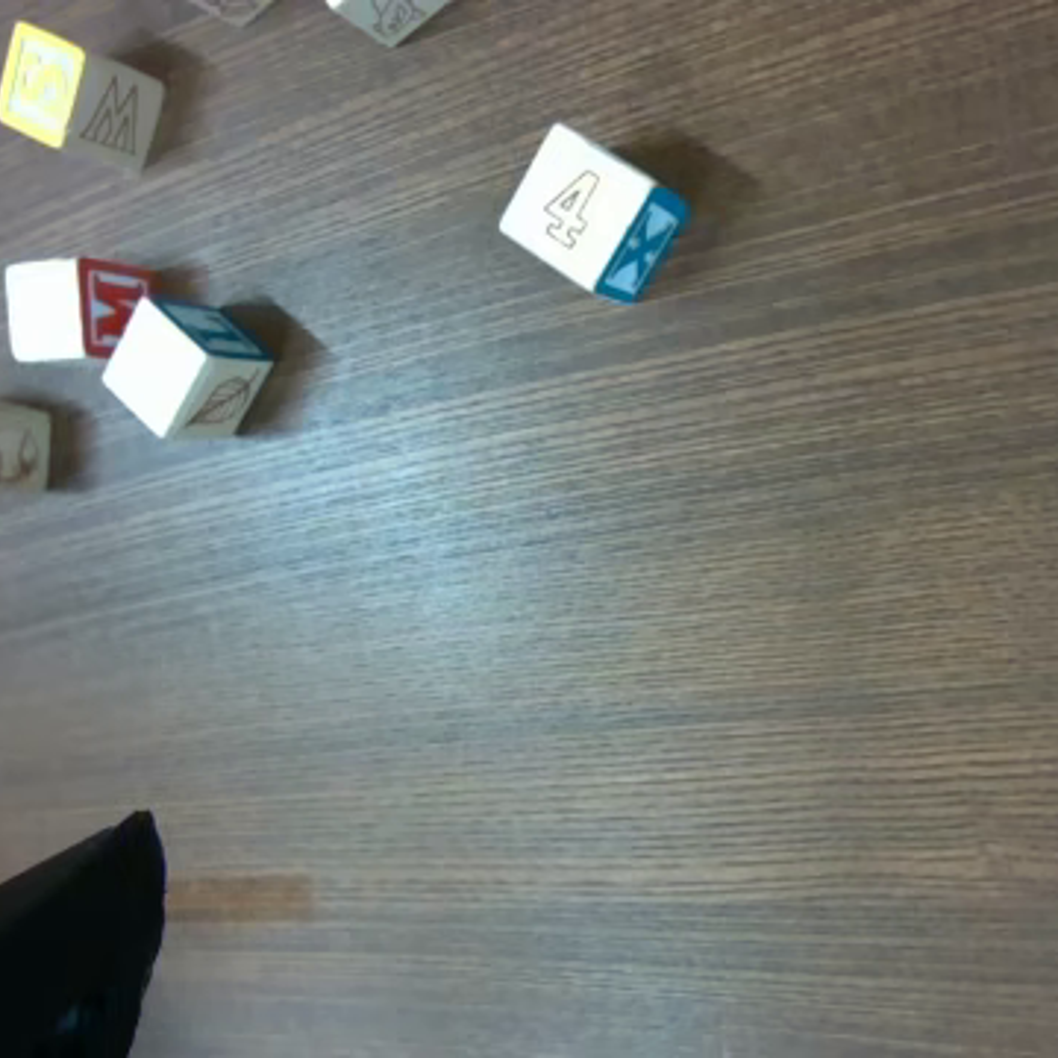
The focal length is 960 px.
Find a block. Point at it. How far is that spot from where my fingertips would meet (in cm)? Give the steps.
Where the fingertips would meet: pixel (620, 876), depth ≈ 9.5 cm
Block: pixel (192, 365), depth ≈ 27.2 cm
Ahead = object depth - fingertip depth = 27.2 - 9.5 = 17.7 cm
Right of the fingertips ≈ -12.3 cm
Down from the fingertips ≈ -8.1 cm
Straight-line distance = √(ahead² + right² + down²) = √(17.7² + (-12.3)² + (-8.1)²) = 23.0 cm
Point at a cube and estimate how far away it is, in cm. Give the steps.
Pixel: (595, 218)
Opposite edges: (525, 176), (664, 260)
Size in pixels = √((664 - 525)² + (260 - 176)²) = 162 px
Real size ≈ 4.1 cm
Depth = focal length × real size / size in pixels = 960 × 4.1 / 162 = 24.3 cm
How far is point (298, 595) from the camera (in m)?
0.303
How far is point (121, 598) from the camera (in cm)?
32.9
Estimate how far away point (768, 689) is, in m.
0.255
